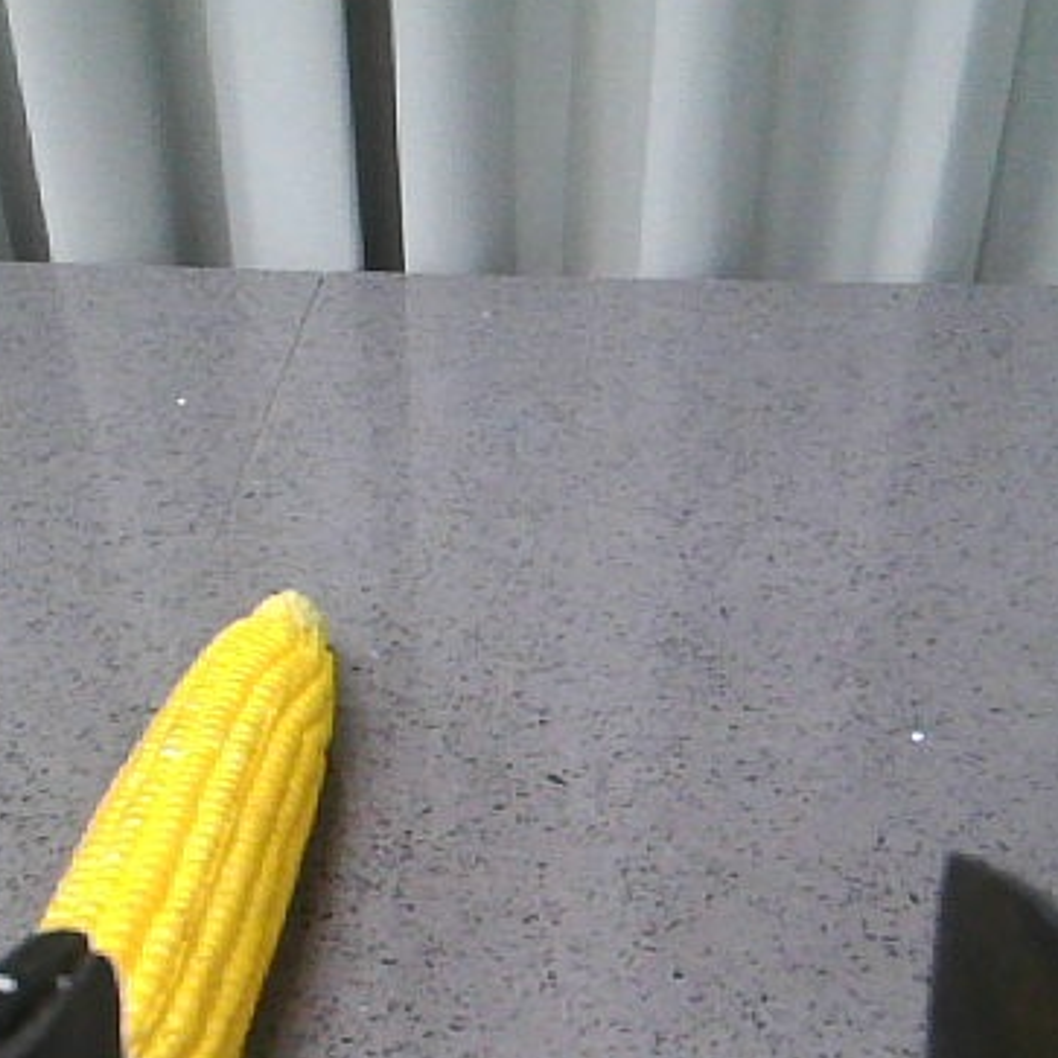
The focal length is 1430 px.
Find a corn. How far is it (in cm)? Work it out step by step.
Pixel: (176, 887)
Opposite edges: (86, 836), (286, 899)
Size in the image = √((286 - 86)² + (899 - 836)²) = 210 px
Real size ≈ 4.7 cm
Distance from the camera = focal length × real size / size in the image = 1430 × 4.7 / 210 = 32.0 cm
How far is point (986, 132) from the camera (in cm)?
65.9
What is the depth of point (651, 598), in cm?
47.4
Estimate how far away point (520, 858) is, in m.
0.377
